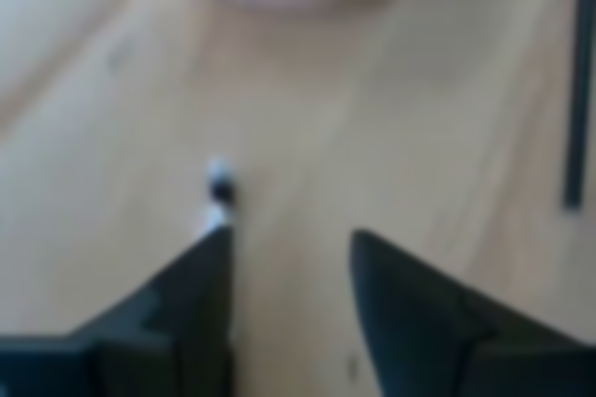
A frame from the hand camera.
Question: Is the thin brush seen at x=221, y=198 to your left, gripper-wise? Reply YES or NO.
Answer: YES

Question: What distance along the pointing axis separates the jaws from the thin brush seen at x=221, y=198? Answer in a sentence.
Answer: The fingertips would draw even with the thin brush seen at x=221, y=198 after a forward move of 1.6 inches.

